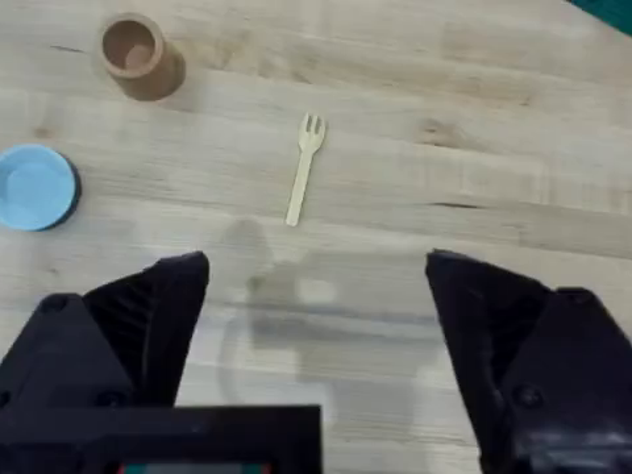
Straight-line distance, the spot at x=321, y=191 to the spot at x=499, y=33? (Unit: centimetres) Answer in JSON. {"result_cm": 25}
Straight-line distance, the spot at x=369, y=169 to the spot at x=237, y=91? (Unit: centimetres) Answer in JSON. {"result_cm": 15}
Straight-line distance, the spot at x=490, y=136 to the spot at x=369, y=421? (Unit: centimetres) Answer in JSON. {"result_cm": 31}
How far is the spot at x=237, y=91 from where the picture was taken? (Unit: centimetres) Answer in JSON. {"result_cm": 47}
how far away is the spot at x=490, y=136 from the camera in this shot
(Unit: centimetres) Answer in JSON. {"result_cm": 49}
Please report the distance between the lens and the spot at x=369, y=169. (Unit: centimetres) Answer in JSON. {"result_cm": 48}
How much distance separates the camera from the spot at x=71, y=117? (Unit: centimetres) Answer in JSON. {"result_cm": 45}
